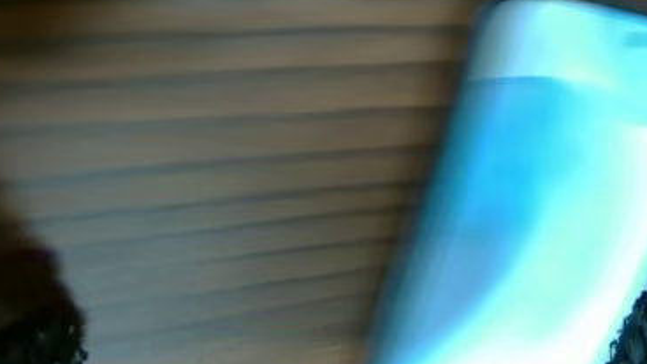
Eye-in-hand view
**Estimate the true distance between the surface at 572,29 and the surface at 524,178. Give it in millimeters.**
Around 32 mm

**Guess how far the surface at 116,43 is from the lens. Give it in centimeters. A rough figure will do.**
Around 8 cm

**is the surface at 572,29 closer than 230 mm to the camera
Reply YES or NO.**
YES

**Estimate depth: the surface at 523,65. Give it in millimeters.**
Around 103 mm

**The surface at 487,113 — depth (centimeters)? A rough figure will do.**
Around 11 cm

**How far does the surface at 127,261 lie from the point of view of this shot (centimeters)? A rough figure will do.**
Around 10 cm

